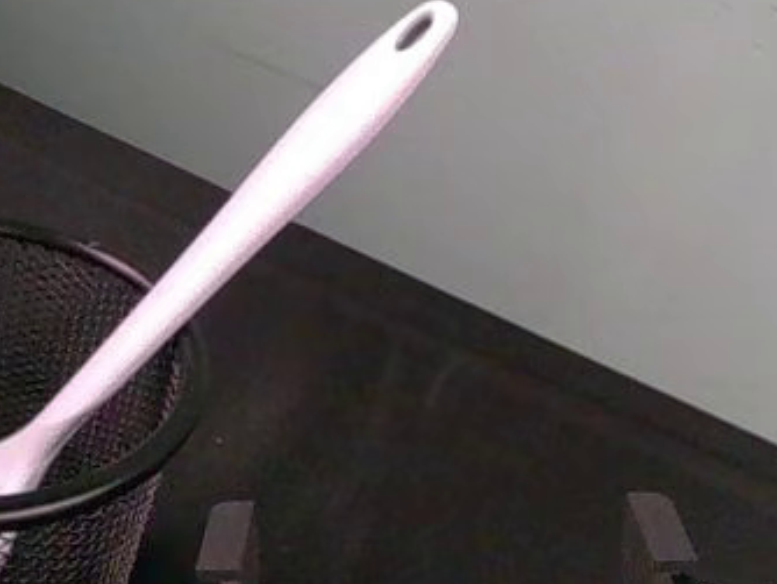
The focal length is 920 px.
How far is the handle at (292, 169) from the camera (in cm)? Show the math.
True size ~ 12.2 cm
Edge pixels: (33, 429), (452, 10)
Apparent size = sqrt((452 - 33)**2 + (429 - 10)**2) = 593 px
Depth = focal length * true size / apparent size = 920 * 12.2 / 593 = 18.9 cm
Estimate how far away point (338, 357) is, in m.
0.374
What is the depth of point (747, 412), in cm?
75.2
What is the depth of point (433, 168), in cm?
75.5
